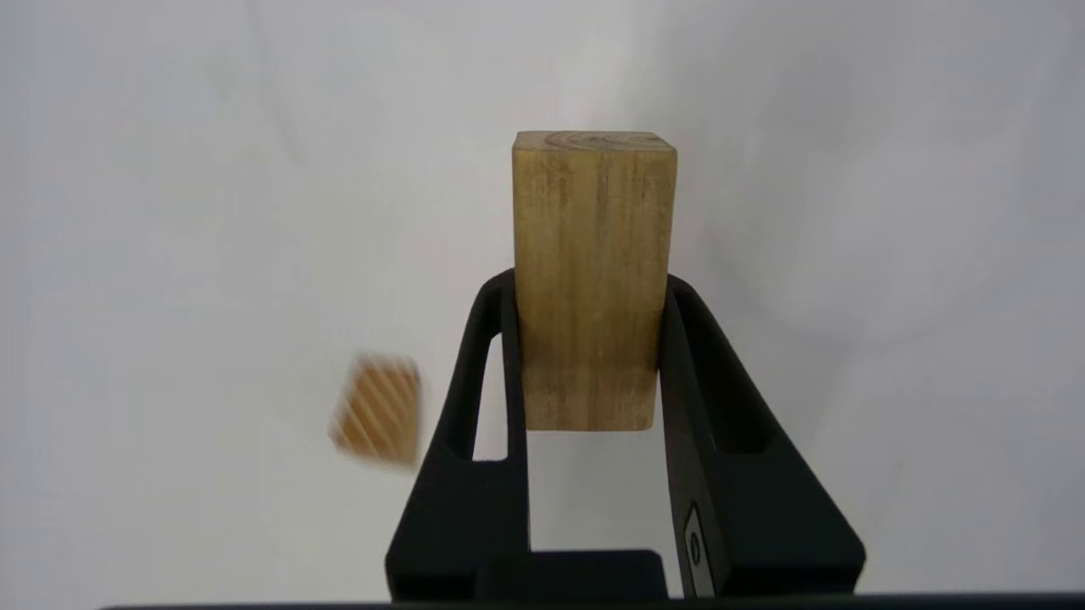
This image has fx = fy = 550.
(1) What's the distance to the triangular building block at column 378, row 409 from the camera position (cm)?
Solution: 22.3 centimeters
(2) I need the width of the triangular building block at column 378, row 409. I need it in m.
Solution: 0.036 meters
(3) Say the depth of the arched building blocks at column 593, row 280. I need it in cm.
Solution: 10.6 centimeters
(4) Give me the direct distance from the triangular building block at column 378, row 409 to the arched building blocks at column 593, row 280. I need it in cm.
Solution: 14.8 centimeters
